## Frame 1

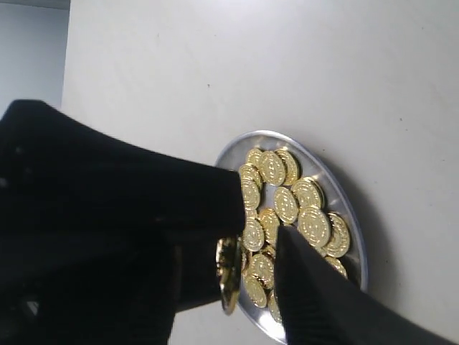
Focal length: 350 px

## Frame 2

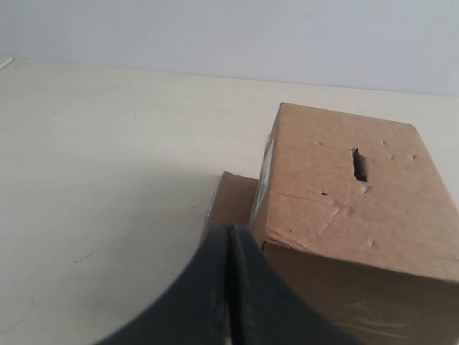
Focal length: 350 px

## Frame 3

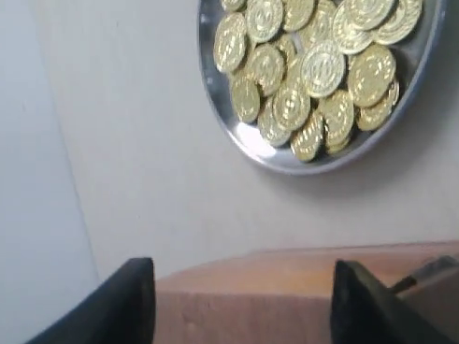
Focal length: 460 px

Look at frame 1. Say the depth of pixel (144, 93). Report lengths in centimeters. 54.3cm
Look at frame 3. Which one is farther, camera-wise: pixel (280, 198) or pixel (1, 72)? pixel (1, 72)
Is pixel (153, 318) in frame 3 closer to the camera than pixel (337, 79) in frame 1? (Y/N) Y
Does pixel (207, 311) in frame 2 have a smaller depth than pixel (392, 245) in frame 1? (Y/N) Y
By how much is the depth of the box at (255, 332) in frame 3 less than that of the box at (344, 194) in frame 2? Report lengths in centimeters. 4.3cm
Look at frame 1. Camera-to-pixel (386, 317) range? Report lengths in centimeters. 6.9cm
